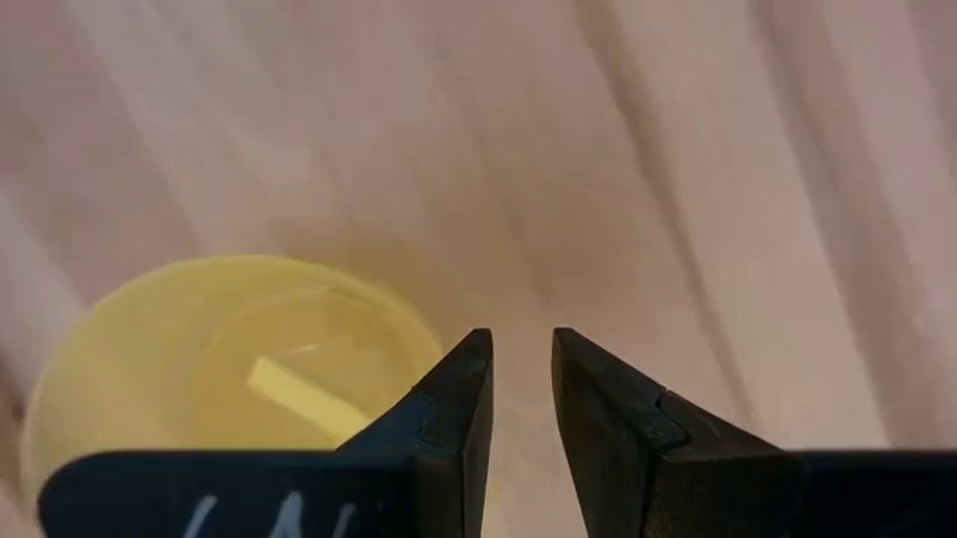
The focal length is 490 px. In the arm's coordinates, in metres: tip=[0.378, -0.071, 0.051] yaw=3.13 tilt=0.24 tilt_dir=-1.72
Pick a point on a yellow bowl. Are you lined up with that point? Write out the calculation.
Yellow bowl: pixel (178, 359)
Spot straight below the gripper: (507, 312)
Error right in the image ≈ -0.107 m
Error up in the image ≈ -0.013 m
Image right, in the arm's axes = (cos(yaw), sin(yaw)) = (cos(3.13), sin(3.13)) = (-1.000, 0.012)
Image up, in the arm's axes = (-sin(yaw), cos(yaw)) = (-0.012, -1.000)
Move = error right · image right + error up · image up = -0.107 · (-1.000, 0.012) + (-0.013) · (-0.012, -1.000) = (0.107, 0.012) m
New position = tip + move = (0.378, -0.071) + (0.107, 0.012) = (0.485, -0.059) m
Distance to move = √(0.107² + 0.012²) = 0.108 m
Lined up (within 0.02 m)? 0.108 ≥ 0.02, so no
